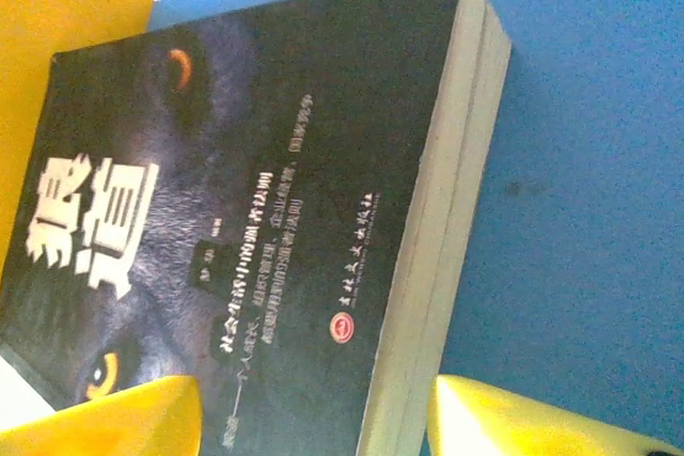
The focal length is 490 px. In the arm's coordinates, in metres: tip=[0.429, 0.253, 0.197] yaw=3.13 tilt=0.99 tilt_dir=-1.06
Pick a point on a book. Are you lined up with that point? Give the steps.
Book: pixel (244, 213)
Going straight down, the gripper lands at: (337, 400)
Offset right in the image ≈ -0.029 m
Offset up in the image ≈ 0.048 m
Image right, in the arm's axes = (cos(yaw), sin(yaw)) = (cos(3.13), sin(3.13)) = (-1.000, 0.012)
Image up, in the arm's axes = (-sin(yaw), cos(yaw)) = (-0.012, -1.000)
Move = offset right × image right + offset up × image up = -0.029 × (-1.000, 0.012) + 0.048 × (-0.012, -1.000) = (0.028, -0.048) m
Goal = tip + move = (0.429, 0.253) + (0.028, -0.048) = (0.457, 0.205) m
Distance to move = √(0.028² + (-0.048)²) = 0.056 m
Lined up (within 0.02 m)? 0.056 ≥ 0.02, so no
